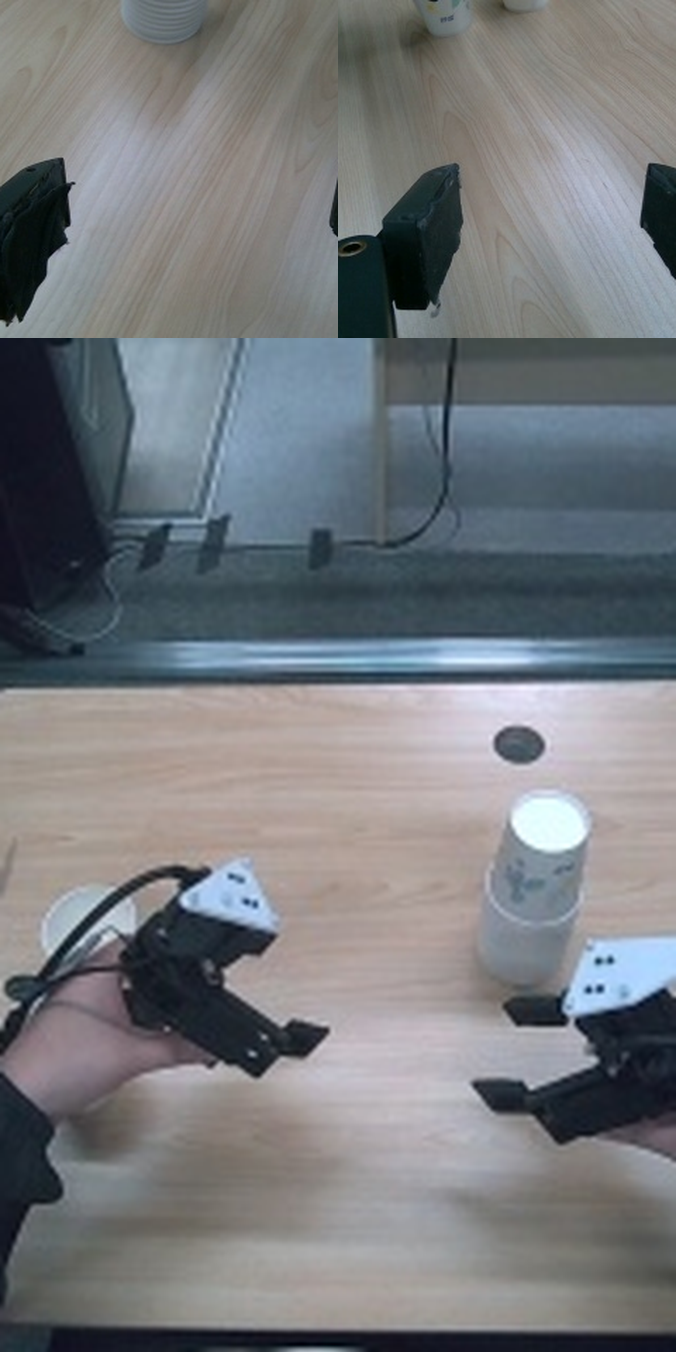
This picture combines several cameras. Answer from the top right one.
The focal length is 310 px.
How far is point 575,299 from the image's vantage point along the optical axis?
17.3cm

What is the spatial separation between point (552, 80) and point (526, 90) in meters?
0.026

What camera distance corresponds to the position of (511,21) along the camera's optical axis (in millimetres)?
339

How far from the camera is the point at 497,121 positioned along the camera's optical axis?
26.0 cm

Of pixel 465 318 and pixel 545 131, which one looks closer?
pixel 465 318

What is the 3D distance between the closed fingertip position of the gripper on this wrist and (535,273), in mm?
93

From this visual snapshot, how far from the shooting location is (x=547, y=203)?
0.210 meters

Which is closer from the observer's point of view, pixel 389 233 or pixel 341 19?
pixel 389 233

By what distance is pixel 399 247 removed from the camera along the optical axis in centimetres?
7.0

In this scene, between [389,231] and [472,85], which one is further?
[472,85]

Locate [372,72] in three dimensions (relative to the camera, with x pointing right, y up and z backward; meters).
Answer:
(-0.141, 0.102, -0.331)

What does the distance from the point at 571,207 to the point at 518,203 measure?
0.036 metres

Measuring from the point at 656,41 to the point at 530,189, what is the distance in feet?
0.646

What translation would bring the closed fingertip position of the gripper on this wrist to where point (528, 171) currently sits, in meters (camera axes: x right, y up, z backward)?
(0.000, 0.005, -0.115)

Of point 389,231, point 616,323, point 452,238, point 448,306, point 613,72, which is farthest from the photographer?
point 613,72

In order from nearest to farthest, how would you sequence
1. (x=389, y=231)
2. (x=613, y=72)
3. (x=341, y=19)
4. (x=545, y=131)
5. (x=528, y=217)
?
(x=389, y=231) → (x=528, y=217) → (x=545, y=131) → (x=613, y=72) → (x=341, y=19)

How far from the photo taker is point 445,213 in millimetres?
85

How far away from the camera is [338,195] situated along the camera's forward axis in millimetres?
248

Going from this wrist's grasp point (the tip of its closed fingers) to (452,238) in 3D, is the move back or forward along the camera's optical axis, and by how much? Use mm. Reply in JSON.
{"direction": "back", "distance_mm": 20}

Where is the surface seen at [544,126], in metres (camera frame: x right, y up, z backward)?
(0.031, 0.035, -0.248)

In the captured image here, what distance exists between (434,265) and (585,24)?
31.1 cm

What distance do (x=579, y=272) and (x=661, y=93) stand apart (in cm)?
16.4

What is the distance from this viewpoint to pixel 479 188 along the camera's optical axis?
0.743 feet

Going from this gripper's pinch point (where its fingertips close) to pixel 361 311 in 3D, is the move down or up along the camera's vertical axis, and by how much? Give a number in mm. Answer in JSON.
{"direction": "down", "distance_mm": 18}

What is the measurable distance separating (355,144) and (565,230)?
0.196 m

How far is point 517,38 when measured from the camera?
1.051 feet

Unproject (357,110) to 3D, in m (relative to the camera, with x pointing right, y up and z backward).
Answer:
(-0.142, 0.056, -0.300)
